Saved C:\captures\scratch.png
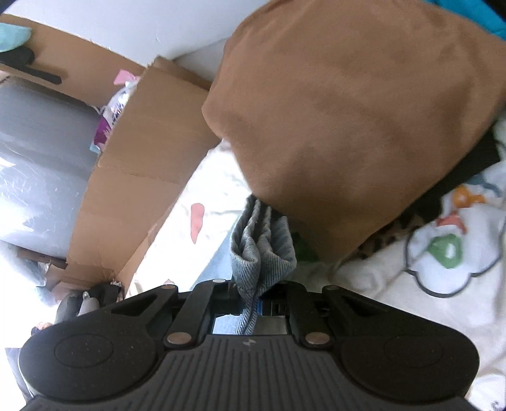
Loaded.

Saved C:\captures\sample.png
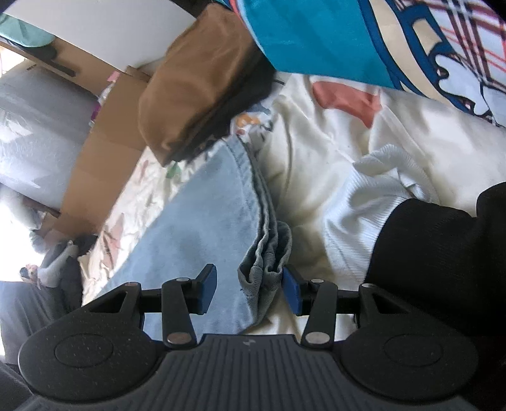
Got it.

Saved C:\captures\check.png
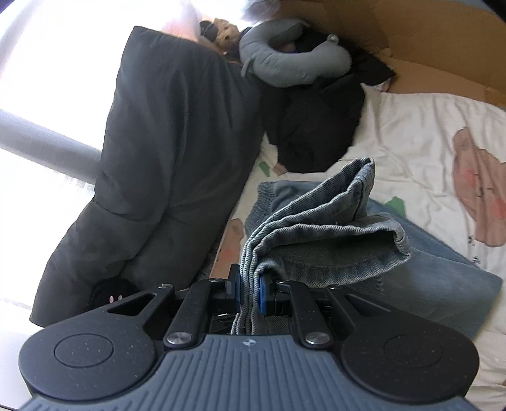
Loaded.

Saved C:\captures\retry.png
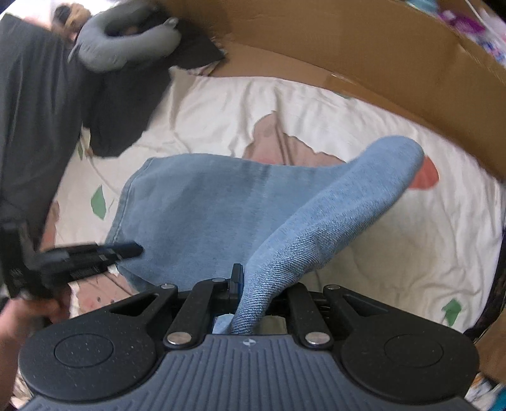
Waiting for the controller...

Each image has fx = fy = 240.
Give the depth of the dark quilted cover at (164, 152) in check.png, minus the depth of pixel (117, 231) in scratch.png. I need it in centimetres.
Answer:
10.4
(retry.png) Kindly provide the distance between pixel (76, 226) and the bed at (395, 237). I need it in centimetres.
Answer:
69.0
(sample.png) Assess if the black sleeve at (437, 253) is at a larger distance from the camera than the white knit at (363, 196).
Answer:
No
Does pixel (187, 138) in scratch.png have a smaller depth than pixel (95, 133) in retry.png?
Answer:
Yes
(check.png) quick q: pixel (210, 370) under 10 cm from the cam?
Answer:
Yes
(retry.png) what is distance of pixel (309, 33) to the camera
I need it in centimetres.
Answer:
35.1
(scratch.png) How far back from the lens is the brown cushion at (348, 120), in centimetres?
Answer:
16.1
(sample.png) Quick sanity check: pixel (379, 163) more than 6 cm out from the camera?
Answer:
Yes
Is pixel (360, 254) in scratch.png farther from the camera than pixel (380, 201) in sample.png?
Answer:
Yes
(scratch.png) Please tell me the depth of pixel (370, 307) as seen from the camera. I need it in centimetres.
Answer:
7.1
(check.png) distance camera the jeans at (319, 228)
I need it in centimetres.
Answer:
12.6
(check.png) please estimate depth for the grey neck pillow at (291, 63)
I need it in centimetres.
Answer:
45.8
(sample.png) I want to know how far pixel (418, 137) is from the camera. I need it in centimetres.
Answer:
14.1
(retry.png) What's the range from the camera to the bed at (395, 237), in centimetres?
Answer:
31.8
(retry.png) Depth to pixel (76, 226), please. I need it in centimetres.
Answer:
47.4
